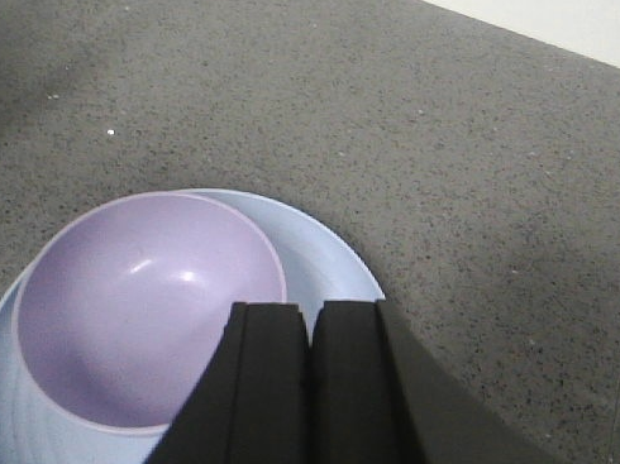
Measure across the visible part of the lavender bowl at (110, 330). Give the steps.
Real size ≈ 13.0 cm
Opposite edges: (48, 398), (226, 206)
Size in pixels = √((226 - 48)² + (398 - 206)²) = 262 px
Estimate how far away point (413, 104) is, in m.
0.512
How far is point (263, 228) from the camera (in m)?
0.391
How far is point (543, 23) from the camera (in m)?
0.566
